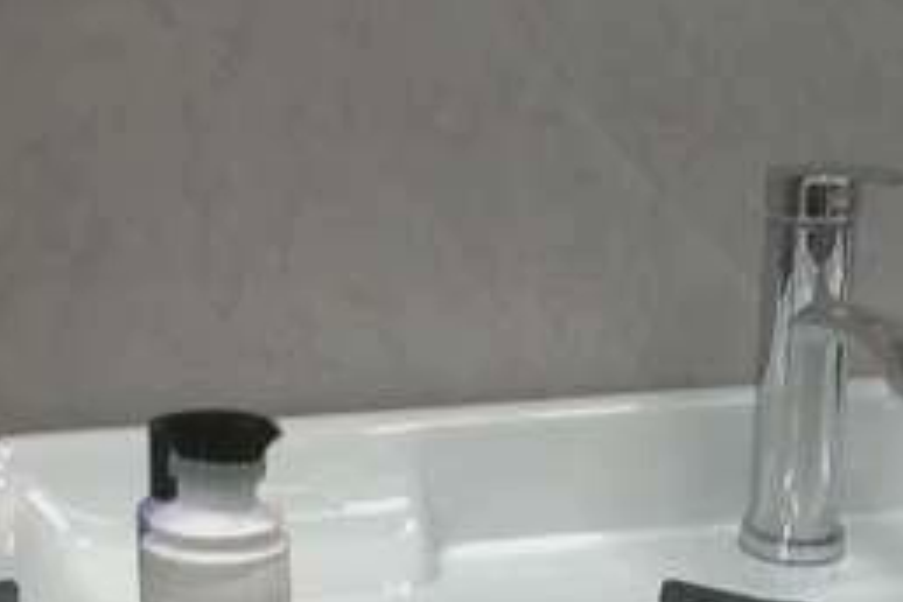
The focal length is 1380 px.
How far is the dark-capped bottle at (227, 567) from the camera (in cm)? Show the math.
Actual span ≈ 4.1 cm
Edges: (138, 567), (288, 567)
Span in the image = 288 - 138 = 150 px
Depth = focal length * actual span / span in the image = 1380 * 4.1 / 150 = 37.7 cm
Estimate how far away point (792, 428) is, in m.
0.670
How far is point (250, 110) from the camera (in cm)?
71.4
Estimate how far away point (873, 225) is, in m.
0.748
